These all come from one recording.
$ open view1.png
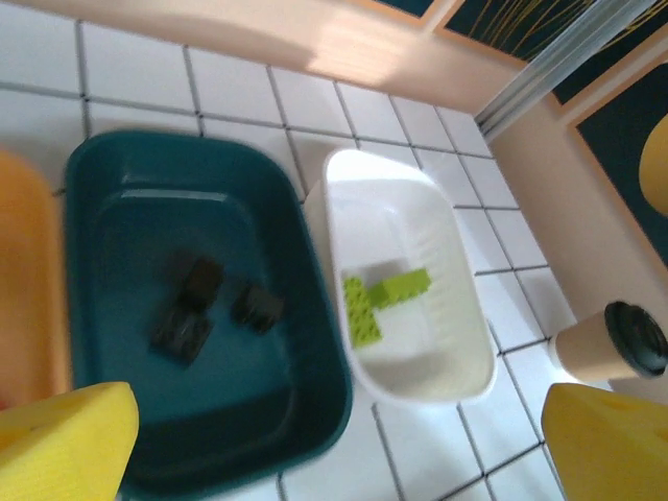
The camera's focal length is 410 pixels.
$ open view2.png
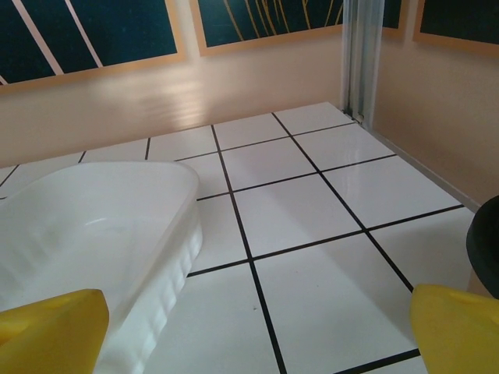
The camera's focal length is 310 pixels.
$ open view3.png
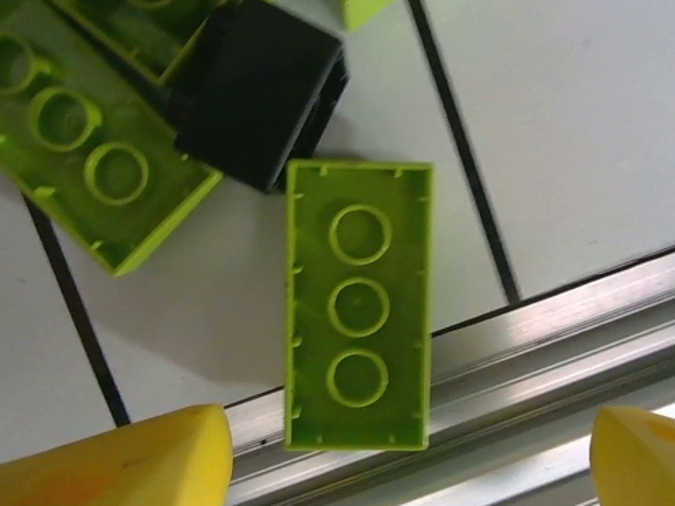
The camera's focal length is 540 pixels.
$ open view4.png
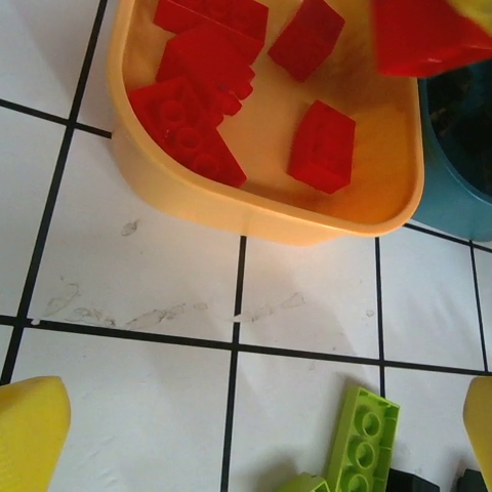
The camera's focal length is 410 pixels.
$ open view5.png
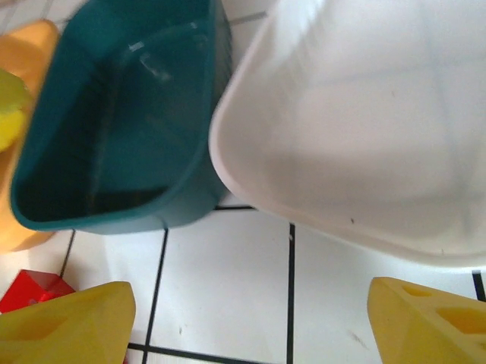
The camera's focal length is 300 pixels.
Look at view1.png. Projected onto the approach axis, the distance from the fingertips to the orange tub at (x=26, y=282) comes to 16.1 centimeters.
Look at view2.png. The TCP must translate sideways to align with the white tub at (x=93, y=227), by 15.7 centimeters left.
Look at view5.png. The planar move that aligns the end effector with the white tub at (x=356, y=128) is 7.7 centimeters right and 1.4 centimeters up.
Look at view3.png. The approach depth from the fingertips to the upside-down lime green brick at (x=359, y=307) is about 3.0 centimeters.
